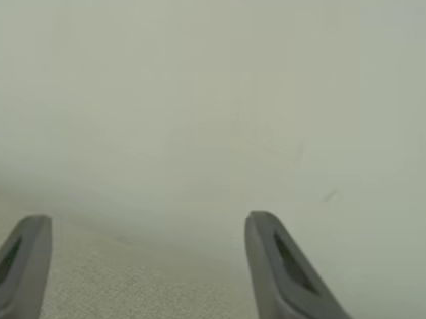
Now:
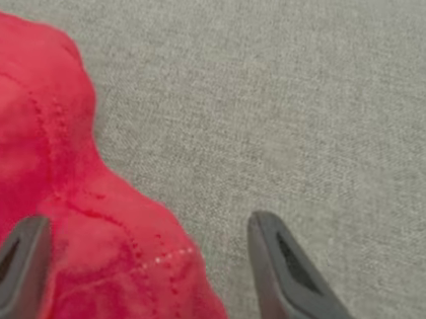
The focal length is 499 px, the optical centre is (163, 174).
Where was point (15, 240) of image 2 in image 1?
on the gripper
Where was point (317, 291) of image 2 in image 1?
on the gripper
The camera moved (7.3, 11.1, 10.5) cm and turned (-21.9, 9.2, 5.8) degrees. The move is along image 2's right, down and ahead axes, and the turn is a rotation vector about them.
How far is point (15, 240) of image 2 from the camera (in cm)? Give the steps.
Match in image 1: it moves with the camera, so can't triangulate
Estimated depth ≈ 9.5 cm
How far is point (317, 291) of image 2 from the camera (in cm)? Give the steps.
Match in image 1: it moves with the camera, so can't triangulate
Estimated depth ≈ 8.8 cm
